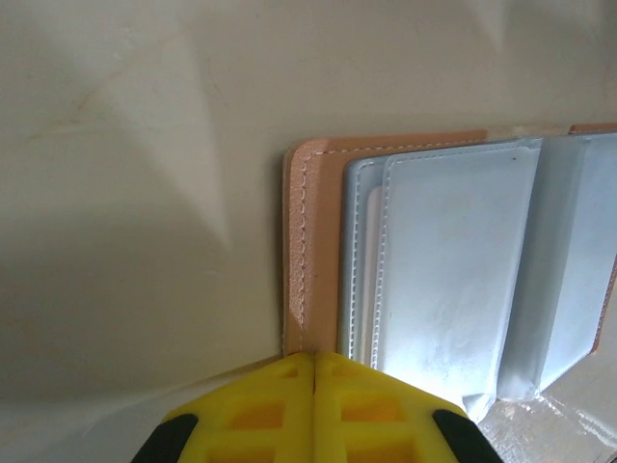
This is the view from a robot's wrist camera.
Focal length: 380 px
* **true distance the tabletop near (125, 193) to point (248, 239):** 2.5 cm
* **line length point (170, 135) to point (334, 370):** 5.7 cm
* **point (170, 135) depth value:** 6.6 cm
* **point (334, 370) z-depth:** 8.0 cm
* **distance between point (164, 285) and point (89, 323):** 1.4 cm
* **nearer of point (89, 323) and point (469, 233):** point (89, 323)
